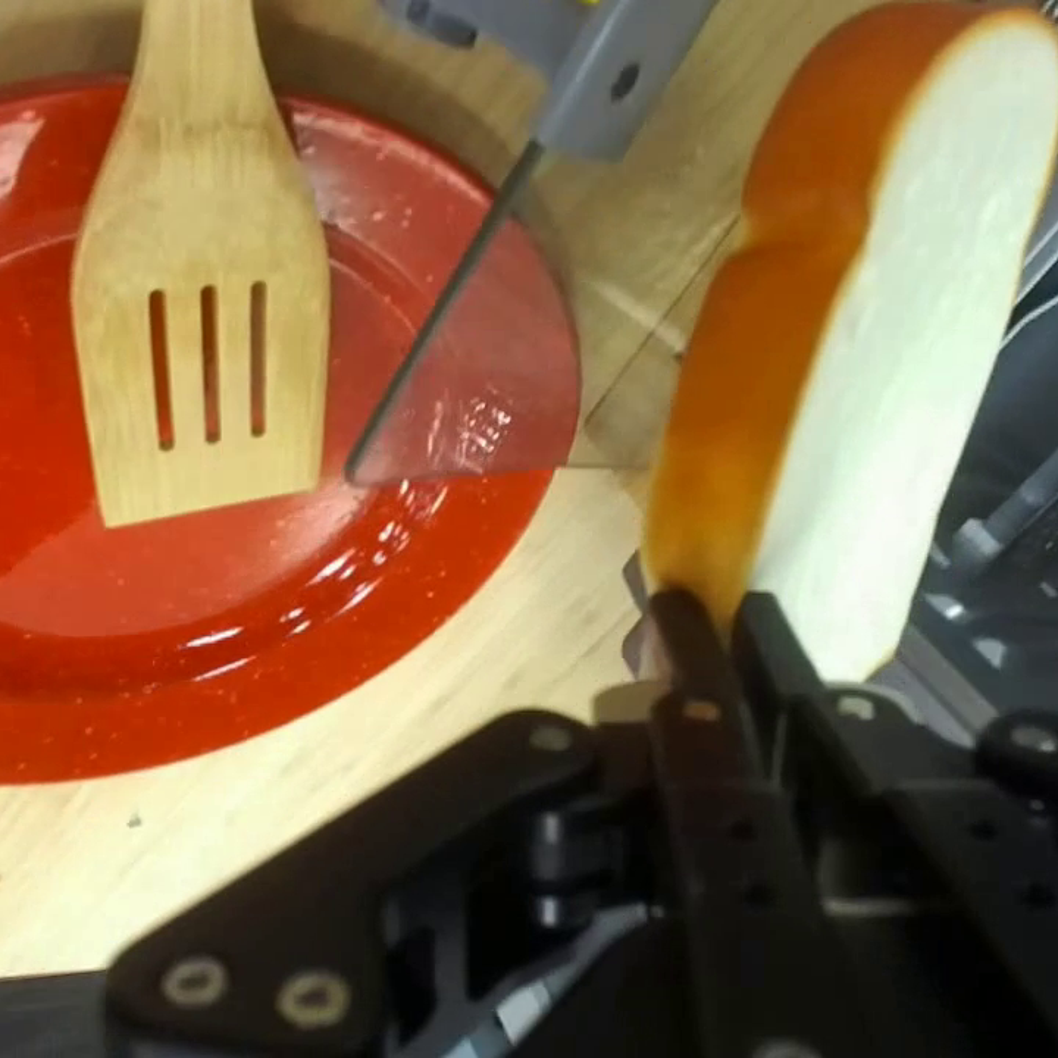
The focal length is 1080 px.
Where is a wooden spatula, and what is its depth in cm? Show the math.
Position in the image: (207, 351)
Opposite edges: (75, 265), (324, 253)
Size in the image = sqrt((324 - 75)**2 + (265 - 253)**2) = 249 px
Real size ~ 5.4 cm
Depth = focal length * real size / size in the image = 1080 * 5.4 / 249 = 23.4 cm
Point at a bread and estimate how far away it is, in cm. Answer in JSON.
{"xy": [882, 338], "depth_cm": 17.1}
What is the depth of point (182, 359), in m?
0.254
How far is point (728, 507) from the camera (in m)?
0.169
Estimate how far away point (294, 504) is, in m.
0.357
